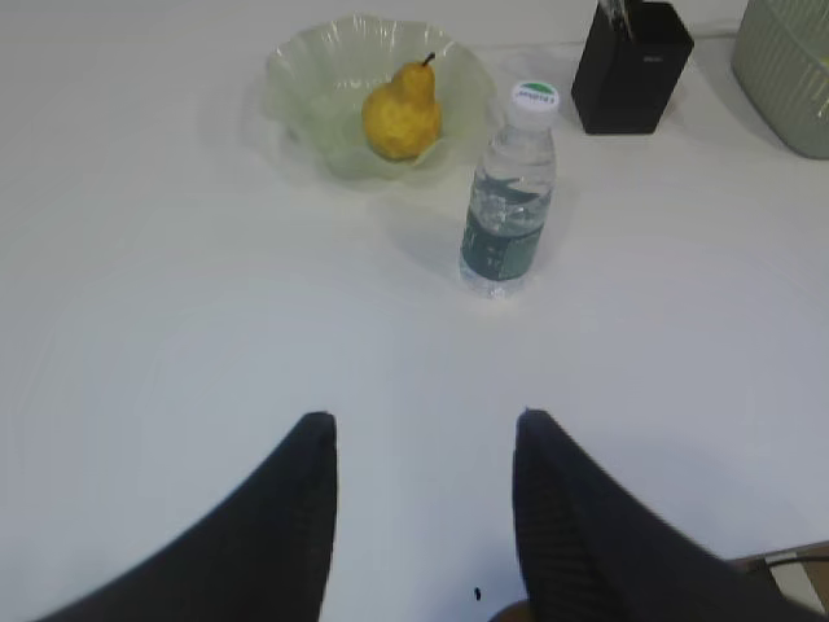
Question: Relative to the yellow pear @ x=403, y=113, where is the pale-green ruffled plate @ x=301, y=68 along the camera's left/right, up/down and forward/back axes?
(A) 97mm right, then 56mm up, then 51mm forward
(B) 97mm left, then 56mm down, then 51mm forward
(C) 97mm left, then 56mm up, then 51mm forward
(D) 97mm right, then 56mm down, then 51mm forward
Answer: (C)

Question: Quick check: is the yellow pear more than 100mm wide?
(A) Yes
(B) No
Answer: (B)

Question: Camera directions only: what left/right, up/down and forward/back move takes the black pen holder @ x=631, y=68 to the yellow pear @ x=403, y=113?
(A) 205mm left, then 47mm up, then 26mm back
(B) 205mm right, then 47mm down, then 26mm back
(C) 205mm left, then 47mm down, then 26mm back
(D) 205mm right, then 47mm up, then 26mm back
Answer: (C)

